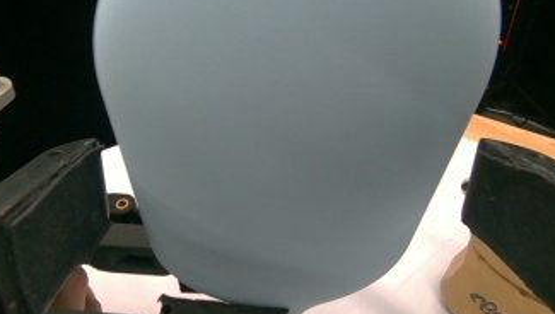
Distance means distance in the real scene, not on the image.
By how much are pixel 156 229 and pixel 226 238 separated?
1.8cm

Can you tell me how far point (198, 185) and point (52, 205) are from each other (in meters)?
0.027

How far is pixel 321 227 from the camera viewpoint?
0.080 meters

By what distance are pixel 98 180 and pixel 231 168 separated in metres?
0.035

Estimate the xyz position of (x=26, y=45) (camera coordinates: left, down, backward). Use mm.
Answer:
(543, -242, -756)

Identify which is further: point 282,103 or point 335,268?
point 335,268

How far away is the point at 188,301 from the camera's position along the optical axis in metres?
0.115

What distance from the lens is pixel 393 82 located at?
63mm

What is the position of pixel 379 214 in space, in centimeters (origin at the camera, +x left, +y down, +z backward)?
(-2.1, 1.2, -8.0)

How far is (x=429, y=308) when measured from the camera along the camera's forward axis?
251mm

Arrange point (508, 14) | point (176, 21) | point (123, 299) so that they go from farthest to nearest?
1. point (508, 14)
2. point (123, 299)
3. point (176, 21)

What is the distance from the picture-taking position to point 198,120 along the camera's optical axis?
0.218 ft

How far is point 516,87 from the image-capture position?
166.0 cm

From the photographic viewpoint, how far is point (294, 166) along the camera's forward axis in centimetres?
7.1

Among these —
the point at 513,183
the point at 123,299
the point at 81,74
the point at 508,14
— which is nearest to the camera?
the point at 513,183

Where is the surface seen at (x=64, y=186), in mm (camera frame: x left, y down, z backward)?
(42, 6, -71)

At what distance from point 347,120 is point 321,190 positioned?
16 mm

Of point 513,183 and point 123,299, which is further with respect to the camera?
point 123,299

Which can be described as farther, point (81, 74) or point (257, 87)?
point (81, 74)

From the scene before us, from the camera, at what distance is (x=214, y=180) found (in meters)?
0.074

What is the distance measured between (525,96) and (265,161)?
188.7cm

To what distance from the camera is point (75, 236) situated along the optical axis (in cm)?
7.5
